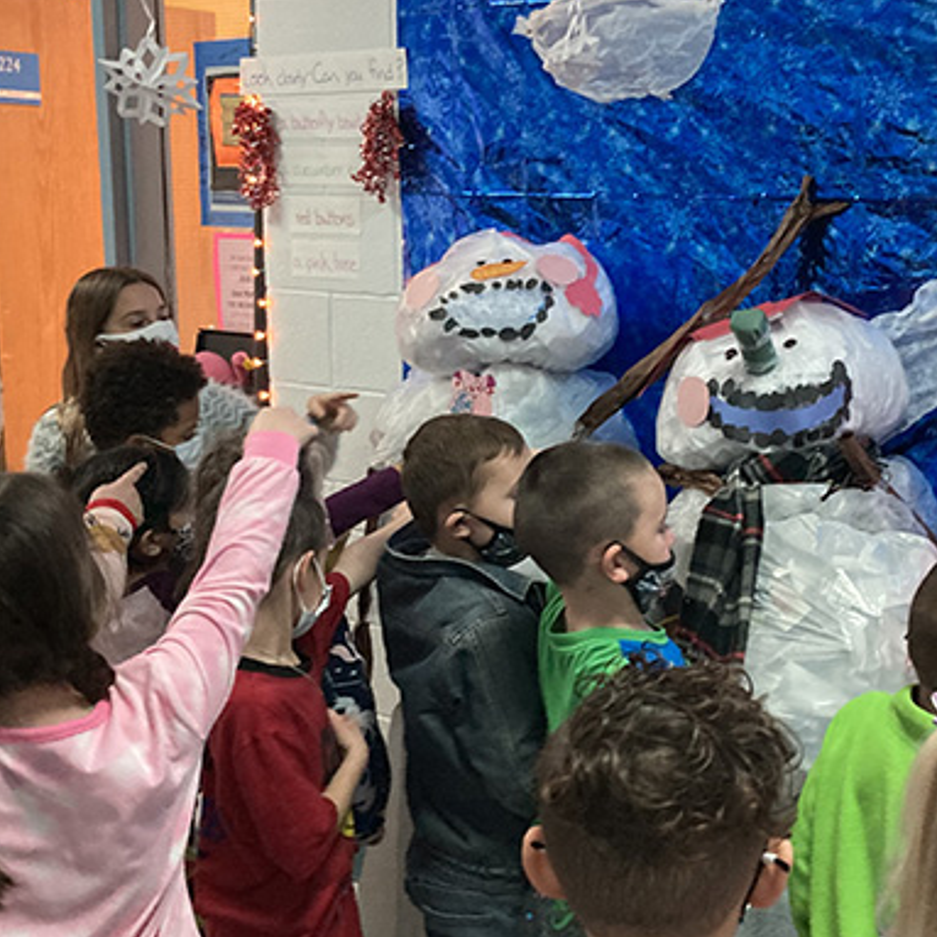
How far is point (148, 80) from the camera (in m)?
2.637
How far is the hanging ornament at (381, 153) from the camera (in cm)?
292.8
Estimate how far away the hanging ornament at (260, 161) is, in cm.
310.0
